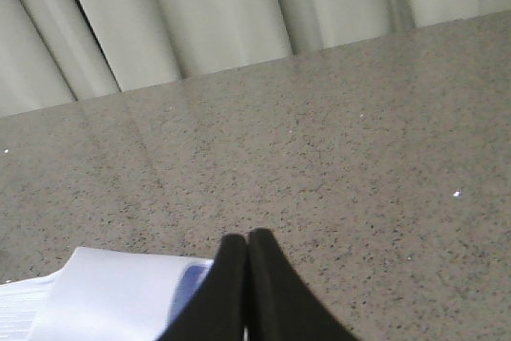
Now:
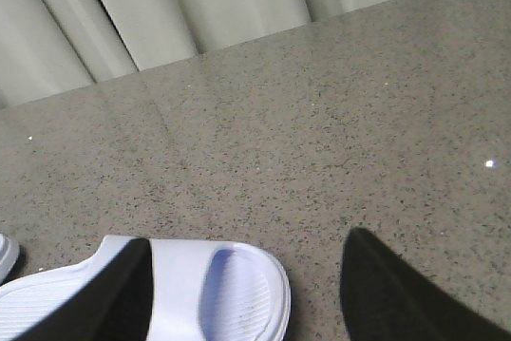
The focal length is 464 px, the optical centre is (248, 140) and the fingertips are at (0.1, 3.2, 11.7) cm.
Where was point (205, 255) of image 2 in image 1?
[176, 270]
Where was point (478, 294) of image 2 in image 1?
[442, 318]
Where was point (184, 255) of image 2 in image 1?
[155, 269]
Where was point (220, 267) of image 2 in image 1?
[192, 283]
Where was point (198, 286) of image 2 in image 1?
[168, 301]
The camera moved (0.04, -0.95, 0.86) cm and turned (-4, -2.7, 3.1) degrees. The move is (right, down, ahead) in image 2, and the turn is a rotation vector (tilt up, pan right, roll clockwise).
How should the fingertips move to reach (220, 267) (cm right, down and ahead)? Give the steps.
Match in image 1: (192, 283)
Lens distortion: small
Without the rotation = (192, 283) rotated by (4, 2.7, -3.1) degrees = (222, 250)
Shift in y = 250 - 267 = -17 px
Pixels from centre = 250 - 140 = 110 px
Depth = (focal length * move down - pixels from centre * move ahead) / shift = (464 * (-0.95) - 110 * 0.86) / (-17) = (-440.8 - 94.6) / (-17) = -535.4 / (-17) = 31.5 cm
Right of the camera = (x - centre x) * depth / focal length = (220 - 248) * 31.5 / 464 = -1.9 cm
Down from the camera = (y - centre y) * depth / focal length = (267 - 140) * 31.5 / 464 = 8.6 cm
Offset = (right, down, depth) - fingertips = (-1.9, 8.6, 31.5) - (0.1, 3.2, 11.7) = (-2.0, 5.4, 19.8) cm
Between the fingers? no
